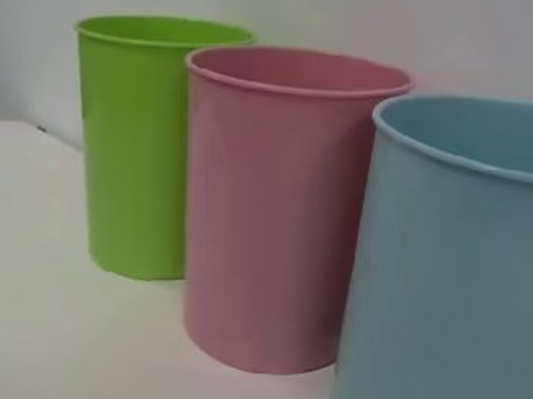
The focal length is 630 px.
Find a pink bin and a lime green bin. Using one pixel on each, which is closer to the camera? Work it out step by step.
Pink bin: at (276, 167), depth ≈ 41.0 cm
Lime green bin: at (132, 86), depth ≈ 51.6 cm
Depths: 41.0 < 51.6
Closer to the camera: pink bin
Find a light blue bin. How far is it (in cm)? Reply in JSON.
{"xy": [486, 263], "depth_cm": 29.4}
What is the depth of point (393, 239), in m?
0.329
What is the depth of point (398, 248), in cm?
32.7
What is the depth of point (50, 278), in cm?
59.4
